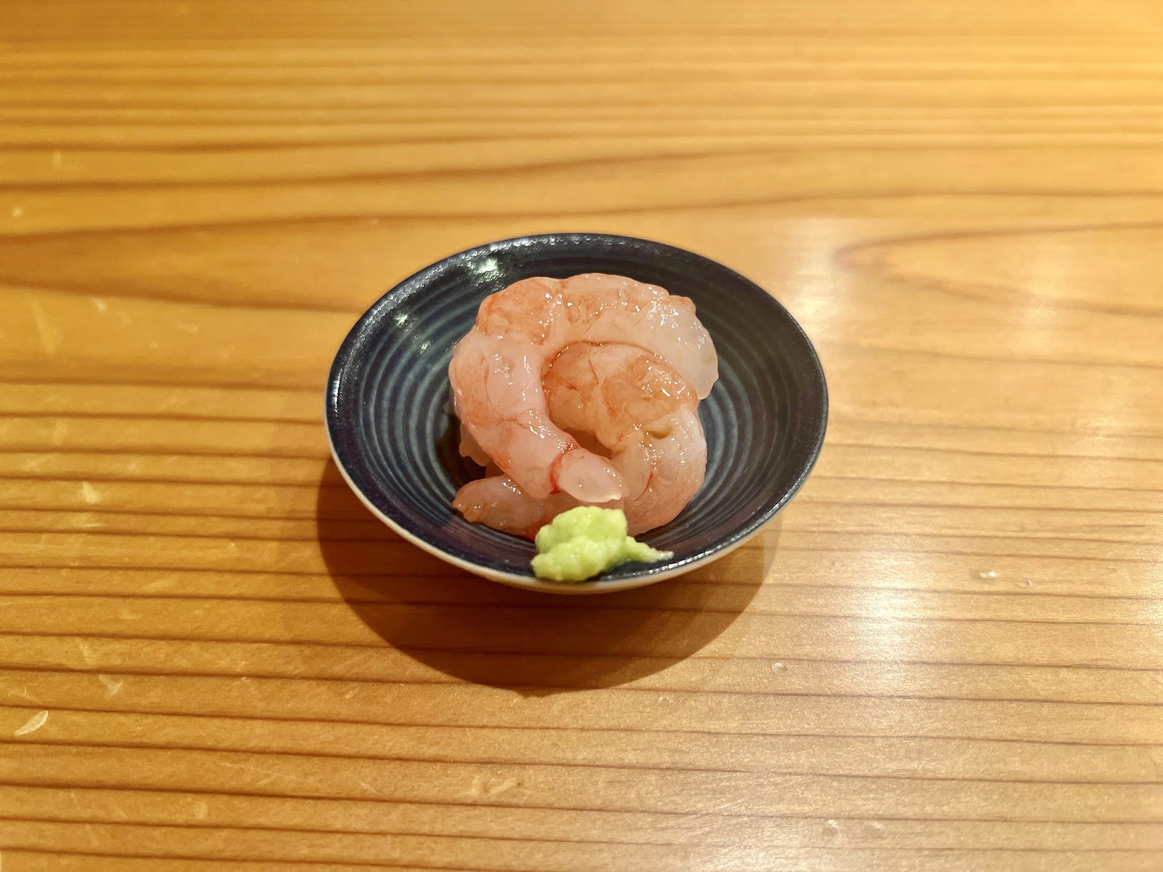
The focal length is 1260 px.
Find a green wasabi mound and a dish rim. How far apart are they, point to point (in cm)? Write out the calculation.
Green wasabi mound: at (587, 544), depth: about 22.5 cm
Dish rim: at (589, 585), depth: about 22.6 cm
Offset across the image: about 0.7 cm
Depth offset = 22.6 - 22.5 = 0.1 cm
Total distance = sqrt(offset across the image^2 + depth offset^2) = sqrt(0.7^2 + 0.1^2) = 0.7 cm
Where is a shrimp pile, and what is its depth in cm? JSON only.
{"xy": [581, 401], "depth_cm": 26.2}
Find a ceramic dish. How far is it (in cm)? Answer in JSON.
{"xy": [424, 429], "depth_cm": 27.7}
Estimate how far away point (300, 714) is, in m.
0.237
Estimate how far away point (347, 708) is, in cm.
23.8
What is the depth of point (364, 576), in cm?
26.2
